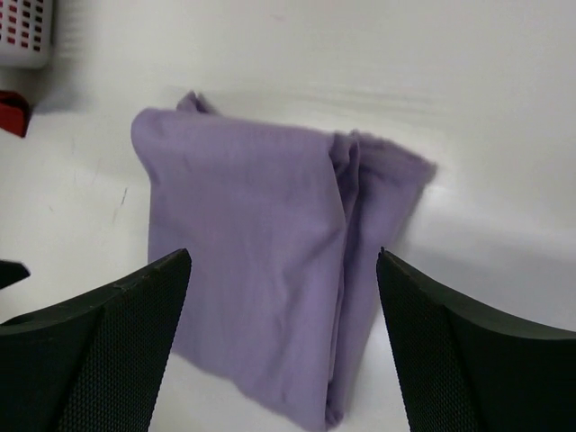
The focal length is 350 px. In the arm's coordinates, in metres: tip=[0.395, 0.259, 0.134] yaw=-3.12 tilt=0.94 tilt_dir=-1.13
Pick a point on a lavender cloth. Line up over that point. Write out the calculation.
Lavender cloth: pixel (283, 211)
Going straight down, the gripper lands at: (354, 238)
Gap right in the picture: about -0.049 m
Gap up in the picture: about 0.017 m
Picture right, in the arm's axes = (cos(yaw), sin(yaw)) = (cos(-3.12), sin(-3.12)) = (-1.000, -0.022)
Picture up, in the arm's axes = (-sin(yaw), cos(yaw)) = (0.022, -1.000)
Move = gap right * picture right + gap up * picture up = -0.049 * (-1.000, -0.022) + 0.017 * (0.022, -1.000) = (0.049, -0.016) m
New position = tip + move = (0.395, 0.259) + (0.049, -0.016) = (0.444, 0.243) m
Distance to move = sqrt(0.049^2 + (-0.016)^2) = 0.052 m
Lined up before the move (within 0.02 m)? 0.052 >= 0.02, so no
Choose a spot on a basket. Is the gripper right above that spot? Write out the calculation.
Basket: pixel (24, 18)
Going straight down, the gripper lands at: (354, 238)
Gap right in the picture: about -0.365 m
Gap up in the picture: about 0.220 m
Picture right, in the arm's axes = (cos(yaw), sin(yaw)) = (cos(-3.12), sin(-3.12)) = (-1.000, -0.022)
Picture up, in the arm's axes = (-sin(yaw), cos(yaw)) = (0.022, -1.000)
Move = gap right * picture right + gap up * picture up = -0.365 * (-1.000, -0.022) + 0.220 * (0.022, -1.000) = (0.370, -0.212) m
New position = tip + move = (0.395, 0.259) + (0.370, -0.212) = (0.765, 0.047) m
Distance to move = sqrt(0.370^2 + (-0.212)^2) = 0.426 m
Lined up (within 0.02 m)? 0.426 >= 0.02, so no
